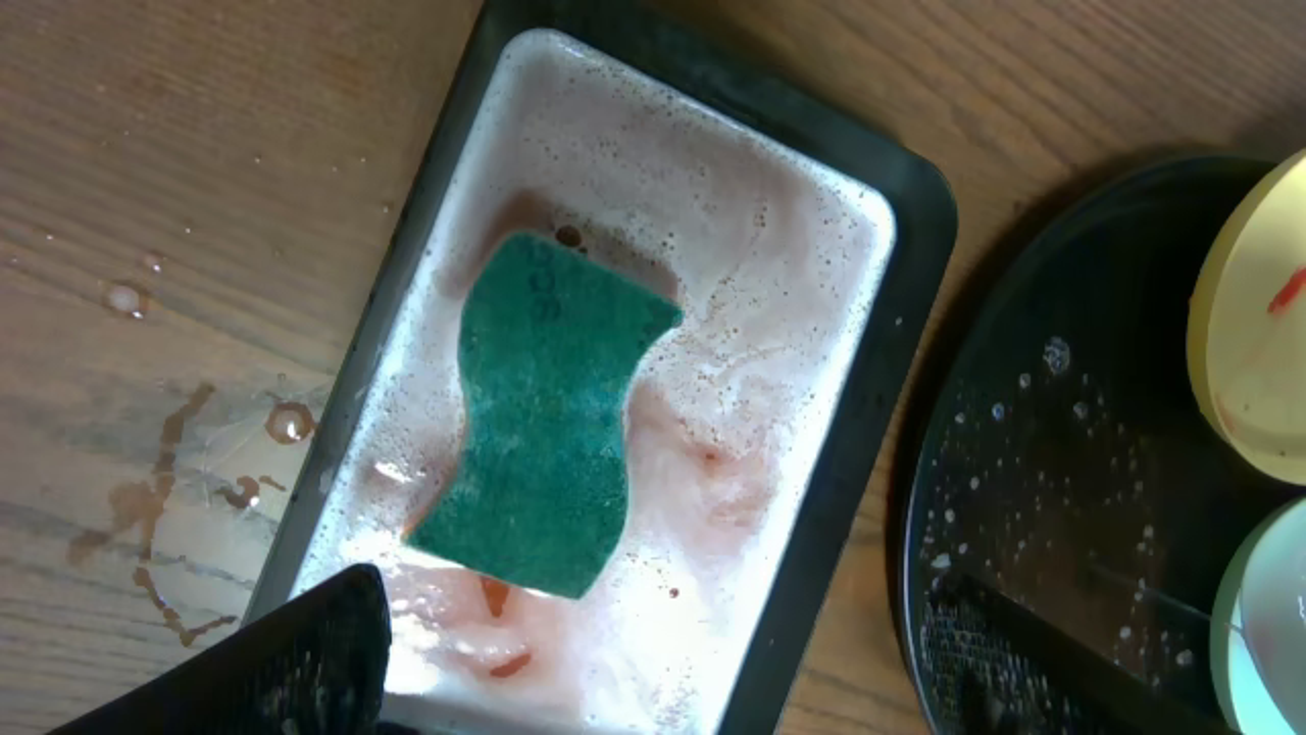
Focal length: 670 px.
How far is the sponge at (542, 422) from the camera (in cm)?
23.9
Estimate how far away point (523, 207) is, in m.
0.24
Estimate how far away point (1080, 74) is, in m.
0.31
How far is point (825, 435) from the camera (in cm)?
28.2
